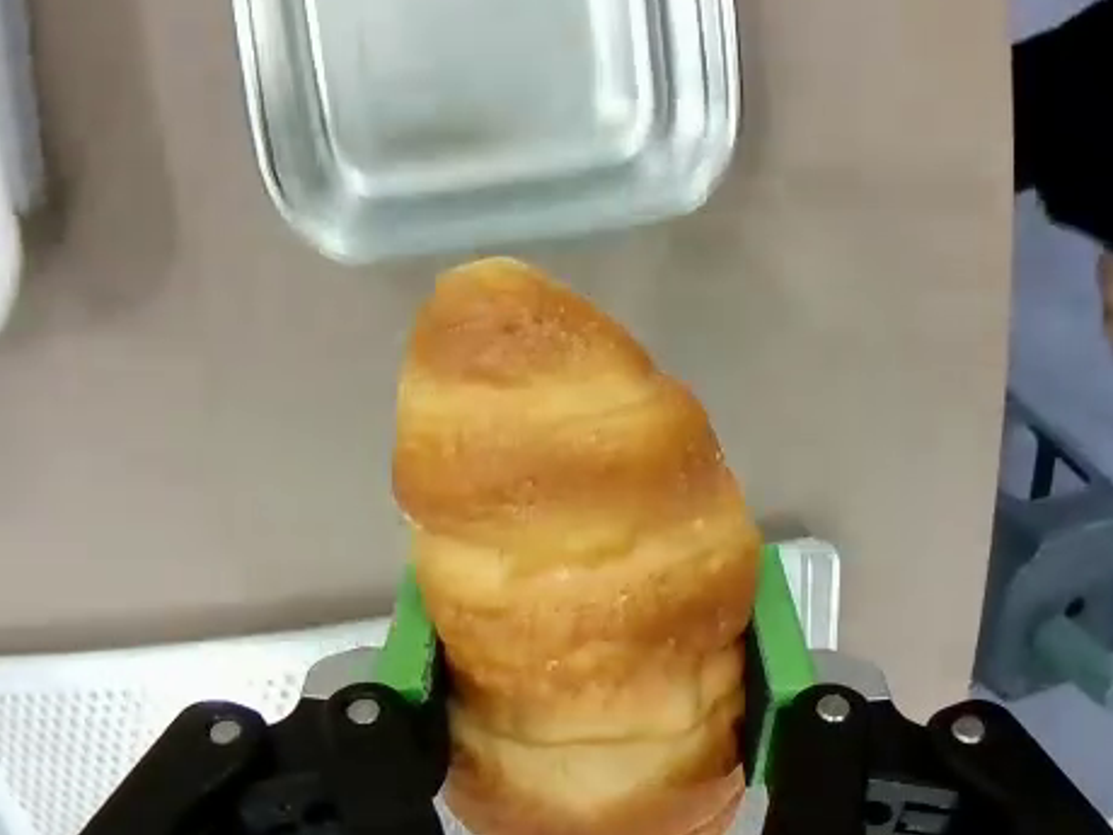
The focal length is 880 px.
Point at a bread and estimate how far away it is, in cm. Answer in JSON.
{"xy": [586, 548], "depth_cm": 10.7}
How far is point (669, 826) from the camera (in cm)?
11.0
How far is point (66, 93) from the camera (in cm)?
24.0
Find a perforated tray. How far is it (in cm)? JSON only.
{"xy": [35, 736], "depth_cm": 29.7}
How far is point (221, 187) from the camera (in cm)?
25.9
